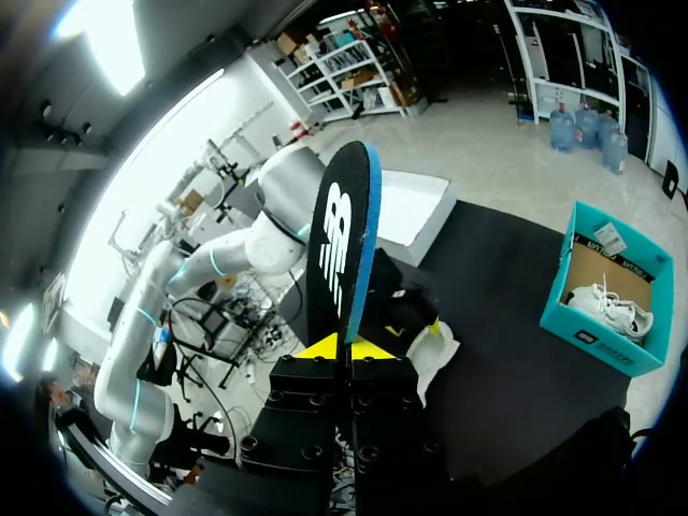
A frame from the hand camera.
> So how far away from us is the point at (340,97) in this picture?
349.0cm
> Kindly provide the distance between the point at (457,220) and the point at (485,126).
228.5cm
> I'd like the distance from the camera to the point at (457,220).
67.4cm
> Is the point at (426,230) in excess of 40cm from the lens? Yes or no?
Yes
